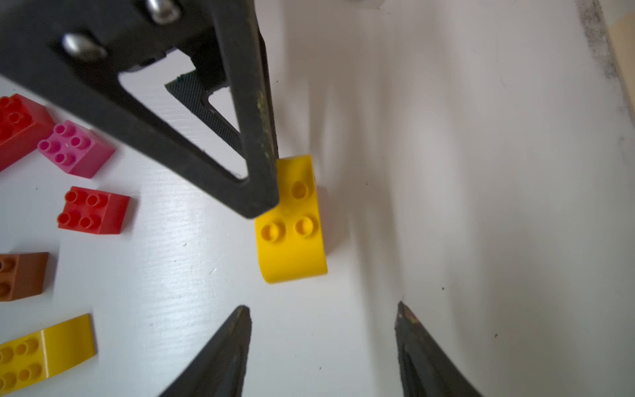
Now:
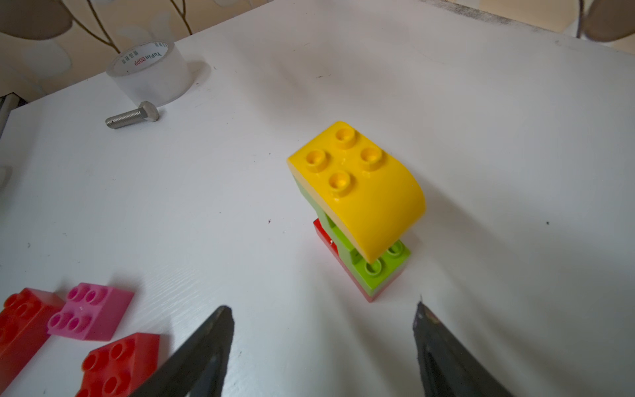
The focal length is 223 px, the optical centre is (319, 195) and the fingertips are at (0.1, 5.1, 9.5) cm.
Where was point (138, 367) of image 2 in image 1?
[107, 217]
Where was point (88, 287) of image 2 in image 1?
[74, 129]
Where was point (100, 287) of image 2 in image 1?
[84, 134]
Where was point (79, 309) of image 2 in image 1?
[65, 145]
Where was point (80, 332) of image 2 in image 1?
[65, 166]
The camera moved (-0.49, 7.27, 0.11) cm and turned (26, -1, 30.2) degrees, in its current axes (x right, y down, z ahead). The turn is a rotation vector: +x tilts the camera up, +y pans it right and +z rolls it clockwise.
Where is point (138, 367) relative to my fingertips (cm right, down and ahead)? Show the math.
In image 1: (107, 217)
Lens distortion: small, but non-square pixels can throw off triangulation
Depth by eye: about 13.8 cm
Right of the camera: about -11.3 cm
Down from the camera: about 10.0 cm
From the fingertips = (right, down, depth) - fingertips = (-11.3, 10.0, 13.8) - (0.1, 5.1, 9.5) = (-11.4, 4.9, 4.3) cm
Between the fingers? no
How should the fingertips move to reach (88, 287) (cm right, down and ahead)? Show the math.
In image 1: (74, 129)
Lens distortion: small, but non-square pixels can throw off triangulation
Depth by eye: about 16.6 cm
Right of the camera: about -17.3 cm
Down from the camera: about 6.4 cm
From the fingertips = (right, down, depth) - fingertips = (-17.3, 6.4, 16.6) - (0.1, 5.1, 9.5) = (-17.4, 1.3, 7.1) cm
Between the fingers? no
